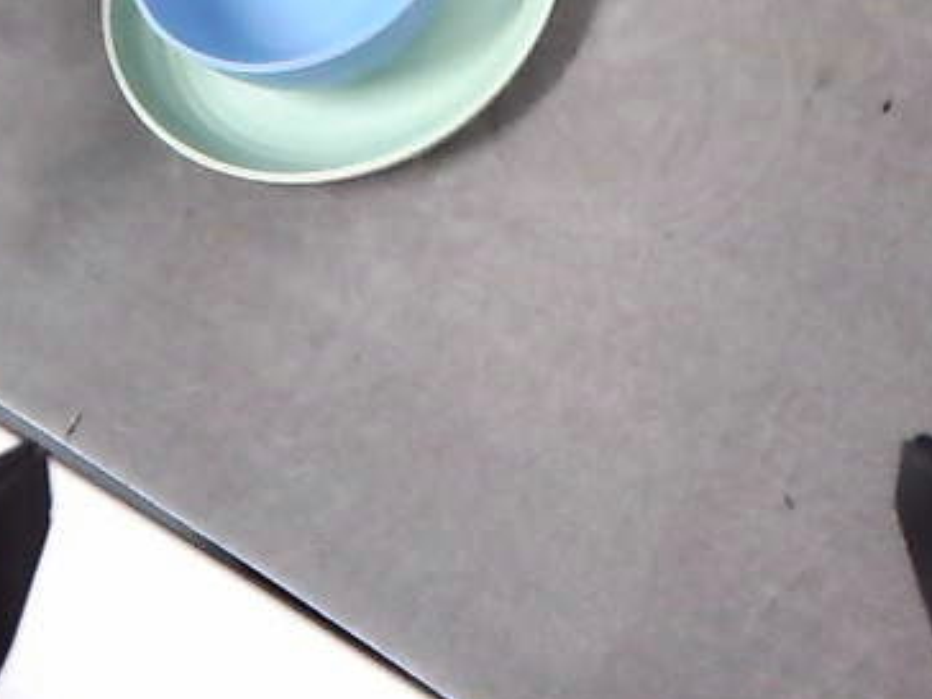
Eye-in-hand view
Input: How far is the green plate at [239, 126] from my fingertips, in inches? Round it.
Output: approximately 15 inches
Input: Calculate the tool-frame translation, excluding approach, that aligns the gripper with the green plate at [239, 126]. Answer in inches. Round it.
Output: left by 4 inches / down by 3 inches
